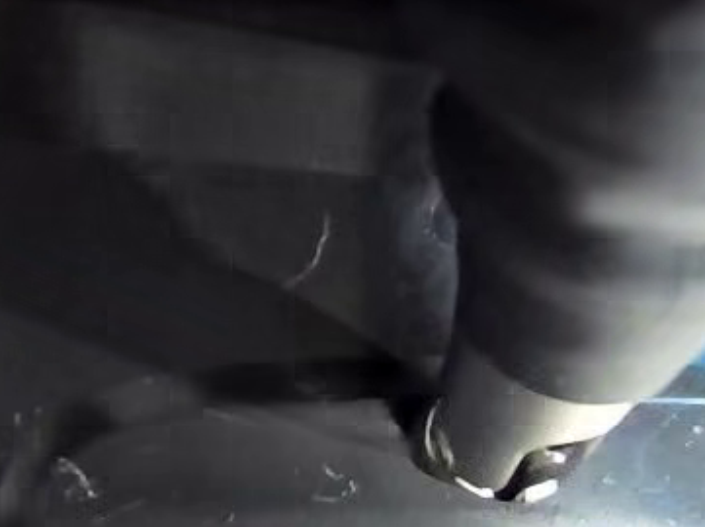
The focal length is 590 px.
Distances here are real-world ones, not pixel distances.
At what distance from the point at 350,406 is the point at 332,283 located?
0.090 feet

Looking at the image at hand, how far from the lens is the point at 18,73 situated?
192 mm

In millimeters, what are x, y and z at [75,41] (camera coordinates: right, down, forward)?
(-70, -55, 162)

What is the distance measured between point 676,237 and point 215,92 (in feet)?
0.385

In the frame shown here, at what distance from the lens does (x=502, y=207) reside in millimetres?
74

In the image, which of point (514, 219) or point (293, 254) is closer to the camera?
point (514, 219)

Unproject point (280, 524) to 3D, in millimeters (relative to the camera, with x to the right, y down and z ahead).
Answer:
(-16, 59, 126)

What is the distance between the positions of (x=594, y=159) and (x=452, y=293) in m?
0.070

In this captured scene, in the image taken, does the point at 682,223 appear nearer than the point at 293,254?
Yes

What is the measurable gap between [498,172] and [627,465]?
0.332 ft

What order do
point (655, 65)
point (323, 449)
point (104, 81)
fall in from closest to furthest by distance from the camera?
point (655, 65)
point (323, 449)
point (104, 81)

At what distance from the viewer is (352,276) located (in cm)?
13.2

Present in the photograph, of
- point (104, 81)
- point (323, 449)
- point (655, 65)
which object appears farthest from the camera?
point (104, 81)

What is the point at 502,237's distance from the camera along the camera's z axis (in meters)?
0.076

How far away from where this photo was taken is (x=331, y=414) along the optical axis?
0.124 m

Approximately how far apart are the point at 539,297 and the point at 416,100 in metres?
0.085

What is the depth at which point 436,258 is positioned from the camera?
0.134 m

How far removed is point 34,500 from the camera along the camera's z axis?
0.133 m

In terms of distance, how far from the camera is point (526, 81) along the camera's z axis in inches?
2.54

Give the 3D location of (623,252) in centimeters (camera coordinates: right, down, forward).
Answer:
(3.2, -0.1, 6.8)

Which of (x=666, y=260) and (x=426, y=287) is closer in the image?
(x=666, y=260)

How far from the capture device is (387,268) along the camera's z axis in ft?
0.437

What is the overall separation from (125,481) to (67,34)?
0.113 meters
